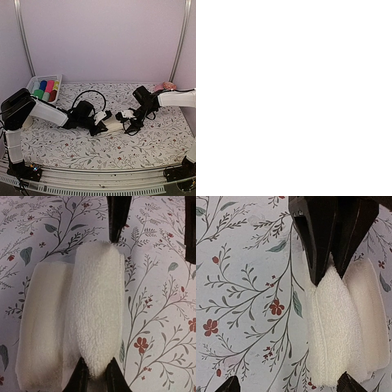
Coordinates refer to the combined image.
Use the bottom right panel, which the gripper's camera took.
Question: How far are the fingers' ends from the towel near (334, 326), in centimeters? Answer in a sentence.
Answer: That's about 5.3 centimetres.

